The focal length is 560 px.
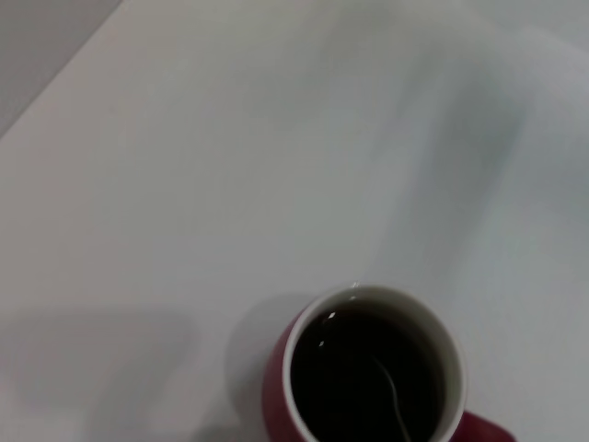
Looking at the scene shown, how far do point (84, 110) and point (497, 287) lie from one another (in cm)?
29.7

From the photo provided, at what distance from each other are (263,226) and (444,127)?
0.15 m

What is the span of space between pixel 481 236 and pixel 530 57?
0.17m

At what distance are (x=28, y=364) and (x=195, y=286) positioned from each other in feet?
0.33

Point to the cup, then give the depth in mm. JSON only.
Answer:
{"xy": [273, 386], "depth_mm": 252}

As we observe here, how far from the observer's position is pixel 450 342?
24.7 cm

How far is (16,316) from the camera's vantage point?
32.4 cm

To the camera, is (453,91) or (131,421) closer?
(131,421)

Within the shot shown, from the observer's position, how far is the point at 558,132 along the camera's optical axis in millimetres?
406

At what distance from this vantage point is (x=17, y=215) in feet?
1.15

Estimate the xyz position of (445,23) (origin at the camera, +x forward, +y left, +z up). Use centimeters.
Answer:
(44.6, -12.4, 15.8)

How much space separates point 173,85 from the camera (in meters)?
0.40

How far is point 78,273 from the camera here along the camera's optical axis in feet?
1.11

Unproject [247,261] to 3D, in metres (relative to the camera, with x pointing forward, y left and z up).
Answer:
(0.347, 0.026, -0.023)

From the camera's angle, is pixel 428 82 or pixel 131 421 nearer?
pixel 131 421

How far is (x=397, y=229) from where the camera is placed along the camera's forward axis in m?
0.36

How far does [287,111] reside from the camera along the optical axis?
0.40m

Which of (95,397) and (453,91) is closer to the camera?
(95,397)
